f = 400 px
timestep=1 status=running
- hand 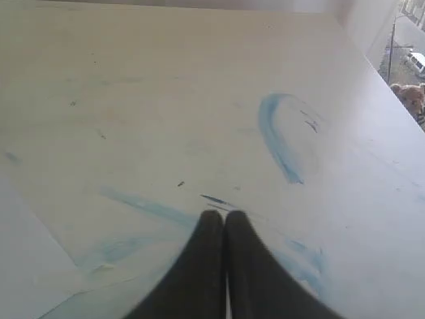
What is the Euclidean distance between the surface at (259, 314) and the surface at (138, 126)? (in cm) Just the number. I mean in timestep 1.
35.5
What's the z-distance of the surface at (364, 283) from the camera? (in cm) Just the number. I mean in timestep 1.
28.8
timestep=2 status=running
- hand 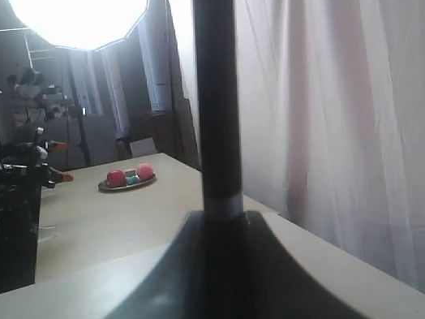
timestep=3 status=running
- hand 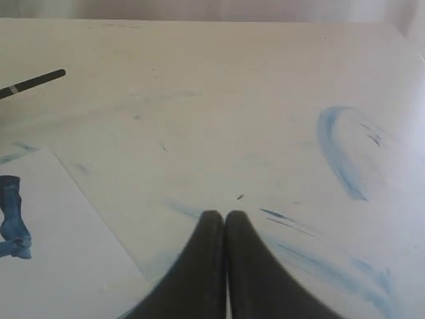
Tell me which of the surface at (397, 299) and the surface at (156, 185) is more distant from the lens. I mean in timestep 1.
surface at (156, 185)
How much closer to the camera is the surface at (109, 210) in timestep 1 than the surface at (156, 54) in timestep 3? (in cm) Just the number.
27.2
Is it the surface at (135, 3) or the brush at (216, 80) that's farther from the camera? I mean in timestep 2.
surface at (135, 3)
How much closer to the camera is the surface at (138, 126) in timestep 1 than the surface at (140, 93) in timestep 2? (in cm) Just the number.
352.2
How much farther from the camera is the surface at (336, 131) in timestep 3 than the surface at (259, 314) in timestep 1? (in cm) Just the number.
36.2
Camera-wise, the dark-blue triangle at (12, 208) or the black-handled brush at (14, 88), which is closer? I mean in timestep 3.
dark-blue triangle
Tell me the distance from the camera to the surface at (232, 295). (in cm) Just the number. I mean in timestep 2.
9.4
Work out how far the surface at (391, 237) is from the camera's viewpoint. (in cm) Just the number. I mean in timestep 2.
89.8
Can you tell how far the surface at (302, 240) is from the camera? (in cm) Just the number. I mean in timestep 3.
31.6
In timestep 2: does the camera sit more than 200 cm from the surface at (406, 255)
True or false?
false
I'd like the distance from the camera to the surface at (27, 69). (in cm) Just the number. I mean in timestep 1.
48.0
